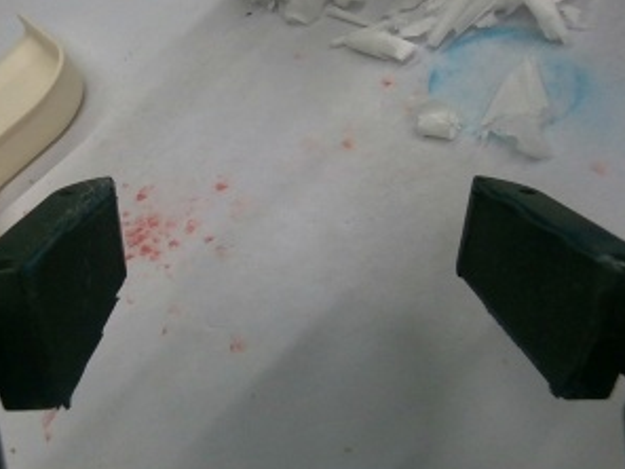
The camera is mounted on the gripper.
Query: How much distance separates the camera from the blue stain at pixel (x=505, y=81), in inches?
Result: 6.0
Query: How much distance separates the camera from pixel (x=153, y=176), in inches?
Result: 6.7
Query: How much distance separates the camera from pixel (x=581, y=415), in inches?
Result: 4.1
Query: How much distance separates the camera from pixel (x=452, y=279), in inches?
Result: 4.9
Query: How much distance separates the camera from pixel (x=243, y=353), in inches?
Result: 5.0
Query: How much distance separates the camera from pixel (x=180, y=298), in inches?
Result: 5.5
